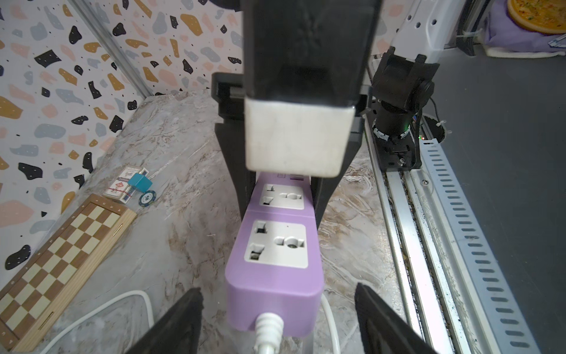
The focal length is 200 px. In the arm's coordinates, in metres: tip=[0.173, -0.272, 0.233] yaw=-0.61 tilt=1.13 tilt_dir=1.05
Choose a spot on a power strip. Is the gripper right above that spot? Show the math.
Power strip: at (272, 288)
Where the gripper would land: (279, 296)
Offset right in the image ~ 0.003 m
Offset up in the image ~ -0.002 m
Image right, in the arm's axes = (cos(yaw), sin(yaw)) = (cos(-0.61), sin(-0.61)) = (0.820, -0.573)
Image up, in the arm's axes = (-sin(yaw), cos(yaw)) = (0.573, 0.820)
Move = offset right * image right + offset up * image up = 0.003 * (0.820, -0.573) + (-0.002) * (0.573, 0.820) = (0.001, -0.003) m
Goal = tip + move = (0.173, -0.272) + (0.001, -0.003) = (0.174, -0.275) m
Distance to move = sqrt(0.001**2 + (-0.003)**2) = 0.003 m
Lined up (within 0.02 m)? 0.003 < 0.02, so yes
